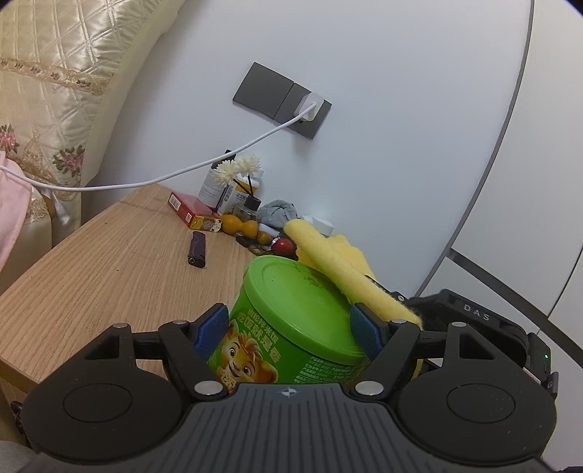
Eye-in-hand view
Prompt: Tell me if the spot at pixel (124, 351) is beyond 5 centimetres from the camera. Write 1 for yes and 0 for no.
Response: 1

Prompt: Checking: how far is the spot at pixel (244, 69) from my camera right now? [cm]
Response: 41.8 centimetres.

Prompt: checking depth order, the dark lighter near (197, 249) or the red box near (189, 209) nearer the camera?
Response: The dark lighter.

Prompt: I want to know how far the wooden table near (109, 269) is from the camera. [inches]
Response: 7.6 inches.

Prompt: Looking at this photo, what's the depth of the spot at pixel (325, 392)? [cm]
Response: 5.9 centimetres.

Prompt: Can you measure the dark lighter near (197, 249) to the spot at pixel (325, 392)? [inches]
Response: 10.4 inches.

